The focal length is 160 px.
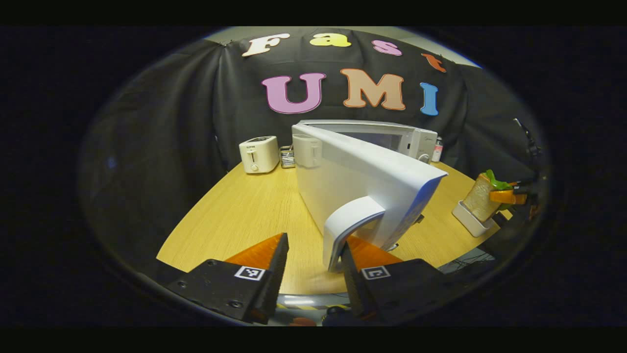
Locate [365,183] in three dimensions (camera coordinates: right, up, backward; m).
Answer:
(0.041, -0.004, -0.119)

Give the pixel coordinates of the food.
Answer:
[482,199]

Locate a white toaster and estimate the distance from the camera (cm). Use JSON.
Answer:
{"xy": [258, 154], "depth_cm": 57.1}

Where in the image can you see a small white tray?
[468,220]

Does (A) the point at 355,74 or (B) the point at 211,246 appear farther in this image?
(A) the point at 355,74

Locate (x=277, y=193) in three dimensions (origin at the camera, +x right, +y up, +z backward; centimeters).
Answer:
(-11.0, -5.2, -47.0)

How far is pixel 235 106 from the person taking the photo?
631mm

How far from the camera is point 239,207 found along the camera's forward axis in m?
0.40

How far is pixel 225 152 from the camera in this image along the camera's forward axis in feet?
2.50

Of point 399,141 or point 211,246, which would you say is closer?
point 211,246

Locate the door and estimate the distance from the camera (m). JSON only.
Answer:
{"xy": [363, 176], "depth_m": 0.121}

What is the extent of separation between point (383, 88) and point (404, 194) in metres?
0.79

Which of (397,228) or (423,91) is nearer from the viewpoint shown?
(397,228)

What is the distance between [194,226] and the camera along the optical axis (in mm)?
299

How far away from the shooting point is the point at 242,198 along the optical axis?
43.9 centimetres

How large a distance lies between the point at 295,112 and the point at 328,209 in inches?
24.67

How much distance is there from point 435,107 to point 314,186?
0.92 meters

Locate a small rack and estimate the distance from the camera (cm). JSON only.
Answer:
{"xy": [286, 156], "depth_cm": 68.7}

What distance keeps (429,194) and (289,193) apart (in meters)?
0.42

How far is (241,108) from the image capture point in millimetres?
645

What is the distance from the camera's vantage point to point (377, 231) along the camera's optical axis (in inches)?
4.34

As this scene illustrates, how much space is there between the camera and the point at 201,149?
625 mm
